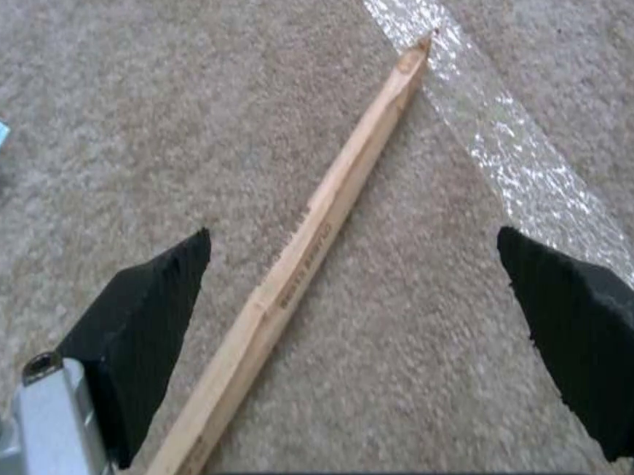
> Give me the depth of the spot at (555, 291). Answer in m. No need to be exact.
0.09 metres
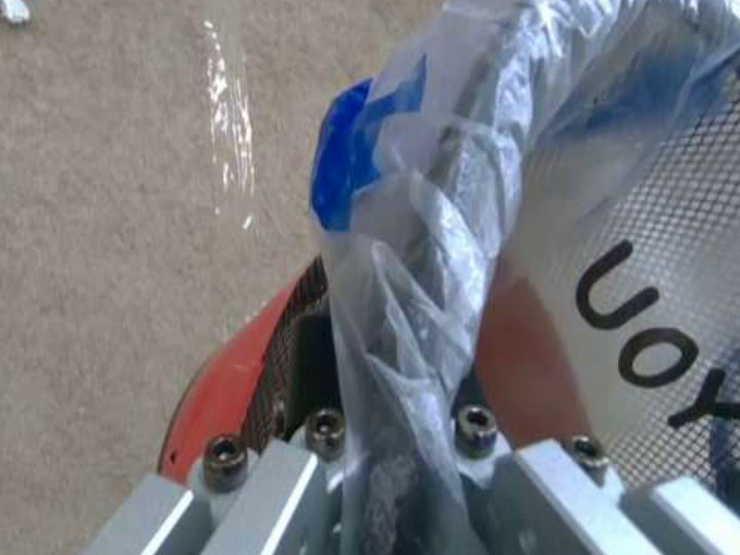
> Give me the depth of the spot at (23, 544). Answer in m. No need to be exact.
0.32 metres
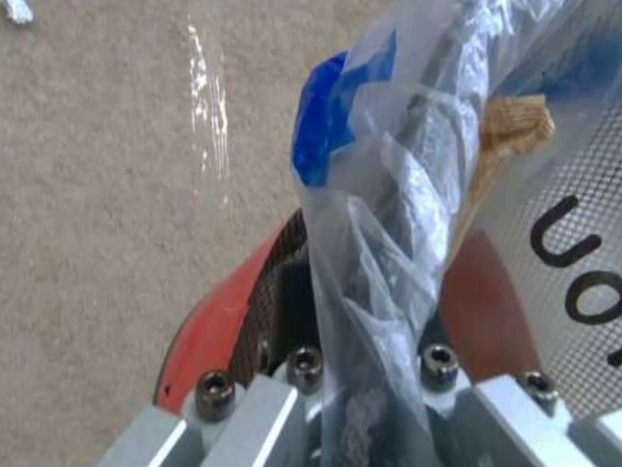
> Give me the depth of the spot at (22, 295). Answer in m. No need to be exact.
0.38 metres
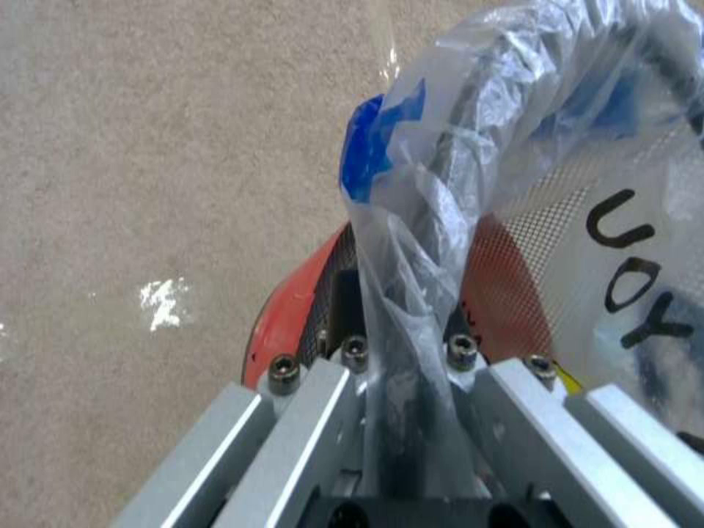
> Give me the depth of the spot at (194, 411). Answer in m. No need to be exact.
0.39 metres
